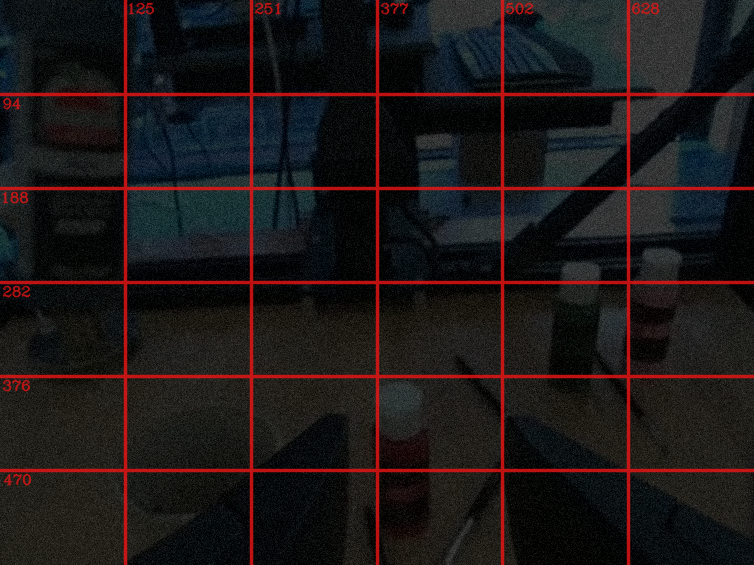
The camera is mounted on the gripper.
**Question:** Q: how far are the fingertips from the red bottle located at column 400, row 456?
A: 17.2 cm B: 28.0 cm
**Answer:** B

